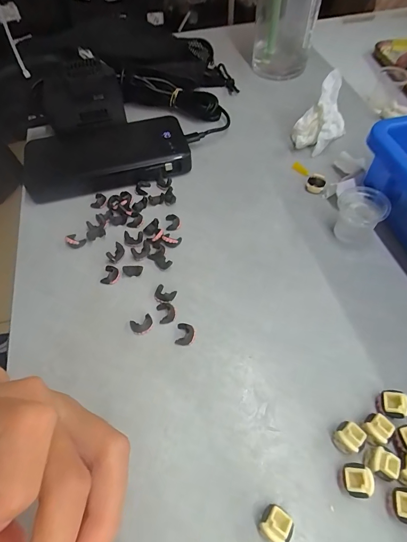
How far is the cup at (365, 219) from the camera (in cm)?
27.4
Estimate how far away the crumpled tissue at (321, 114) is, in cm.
35.2
